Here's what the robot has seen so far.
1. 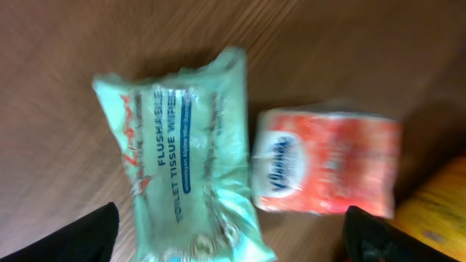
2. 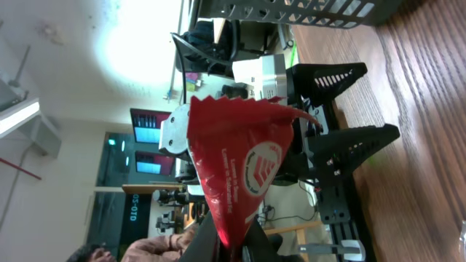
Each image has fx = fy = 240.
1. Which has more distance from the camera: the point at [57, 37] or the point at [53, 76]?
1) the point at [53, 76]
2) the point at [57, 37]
1)
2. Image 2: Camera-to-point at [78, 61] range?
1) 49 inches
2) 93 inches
2)
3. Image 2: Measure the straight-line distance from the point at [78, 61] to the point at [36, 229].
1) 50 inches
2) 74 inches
2)
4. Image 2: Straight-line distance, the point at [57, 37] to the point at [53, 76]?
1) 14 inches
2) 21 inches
2)
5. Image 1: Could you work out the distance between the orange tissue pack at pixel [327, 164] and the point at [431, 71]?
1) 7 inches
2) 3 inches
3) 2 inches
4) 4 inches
4)
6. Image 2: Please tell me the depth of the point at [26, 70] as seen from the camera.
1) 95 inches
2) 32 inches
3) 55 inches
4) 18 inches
1)
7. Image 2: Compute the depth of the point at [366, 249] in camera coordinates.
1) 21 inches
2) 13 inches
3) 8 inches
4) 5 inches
2)
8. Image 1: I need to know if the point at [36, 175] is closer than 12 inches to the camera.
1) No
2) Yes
2)
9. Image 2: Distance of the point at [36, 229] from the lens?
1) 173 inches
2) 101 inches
2)
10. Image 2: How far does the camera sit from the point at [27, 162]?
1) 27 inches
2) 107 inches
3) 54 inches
2)
